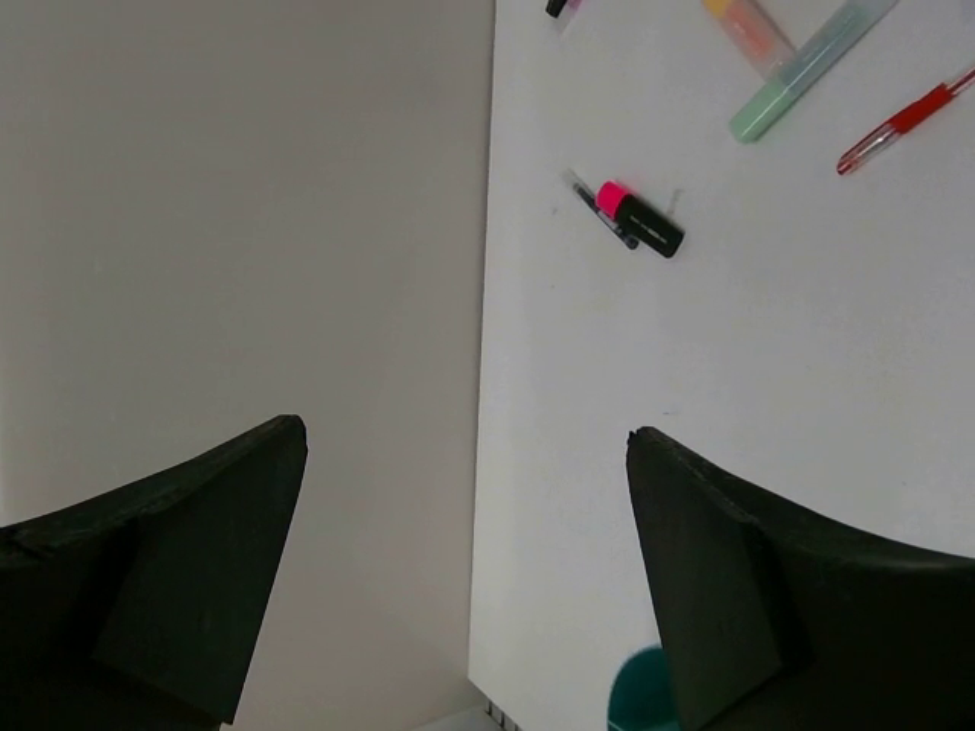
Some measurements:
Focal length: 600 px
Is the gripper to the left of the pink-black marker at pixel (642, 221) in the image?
yes
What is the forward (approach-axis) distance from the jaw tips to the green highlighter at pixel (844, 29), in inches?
12.5 inches
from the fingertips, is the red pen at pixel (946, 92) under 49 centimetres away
yes
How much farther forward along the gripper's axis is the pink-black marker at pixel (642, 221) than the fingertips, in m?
0.343 metres
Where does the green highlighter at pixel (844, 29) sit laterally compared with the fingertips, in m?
right by 0.226 metres
